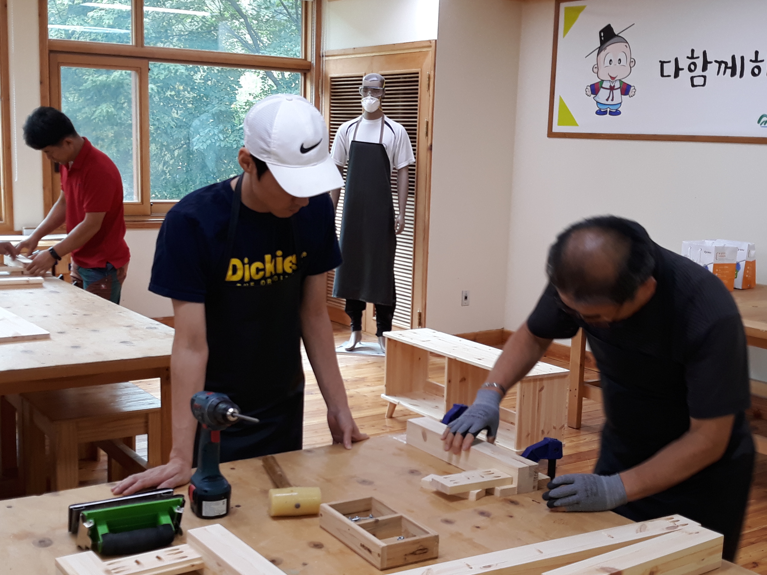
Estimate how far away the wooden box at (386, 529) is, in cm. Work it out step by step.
Edge pixels: (322, 503), (424, 559)
Actual size: about 22.3 cm
Size in the image = sqrt((424 - 322)^2 + (559 - 503)^2) = 116 px
Focal length: about 970 px
Distance = focal length * actual size / size in the image = 970 * 22.3 / 116 = 186.5 cm
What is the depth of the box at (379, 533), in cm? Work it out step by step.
Edge pixels: (322, 503), (425, 560)
Actual size: about 22.3 cm
Size in the image = sqrt((425 - 322)^2 + (560 - 503)^2) = 118 px
Distance = focal length * actual size / size in the image = 970 * 22.3 / 118 = 183.3 cm
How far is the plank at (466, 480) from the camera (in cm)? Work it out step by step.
Edge pixels: (422, 486), (511, 477)
Actual size: about 19.5 cm
Size in the image = sqrt((511 - 422)^2 + (486 - 477)^2) = 89 px
Distance = focal length * actual size / size in the image = 970 * 19.5 / 89 = 212.5 cm
